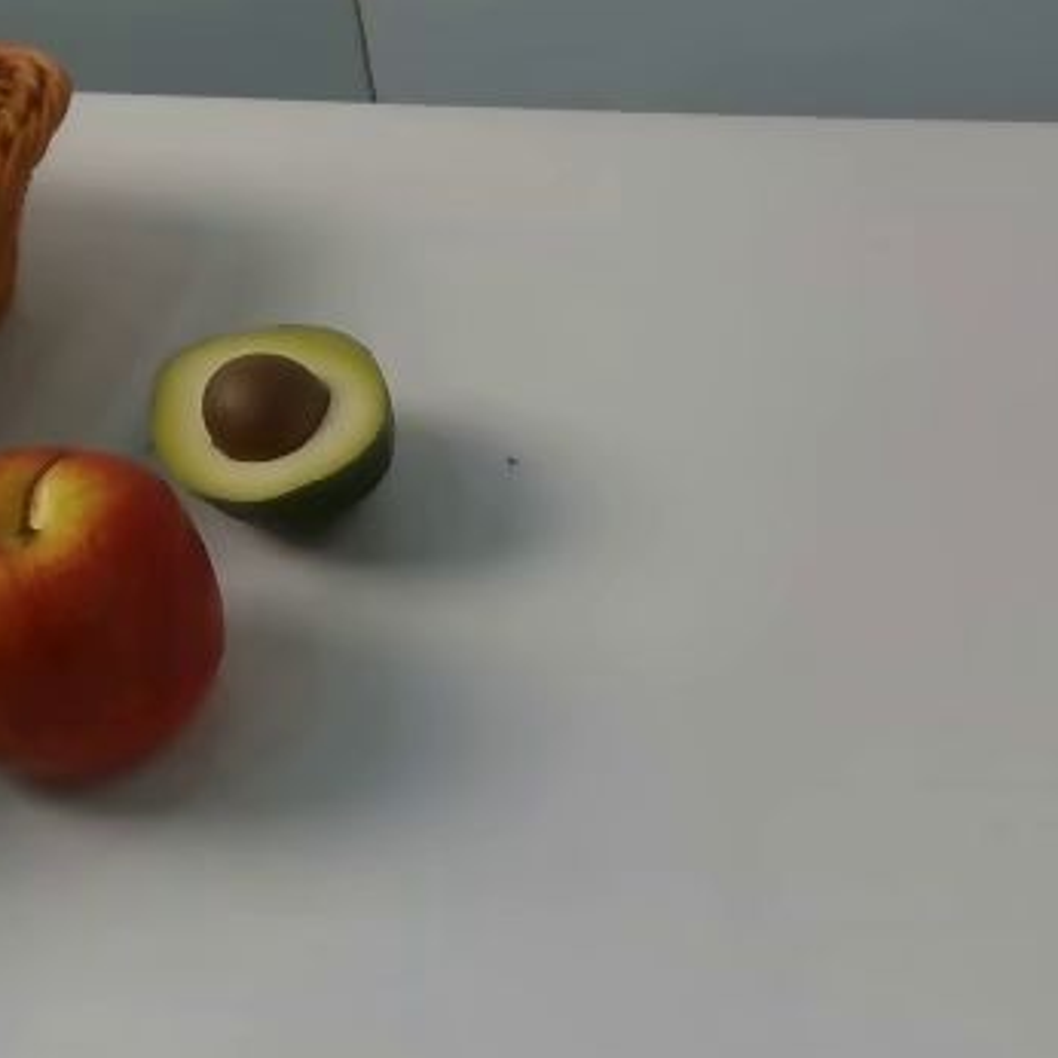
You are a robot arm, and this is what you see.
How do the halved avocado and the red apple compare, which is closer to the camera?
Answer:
The red apple is the nearer one.
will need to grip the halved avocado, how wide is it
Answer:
I'd say 6.9 cm.
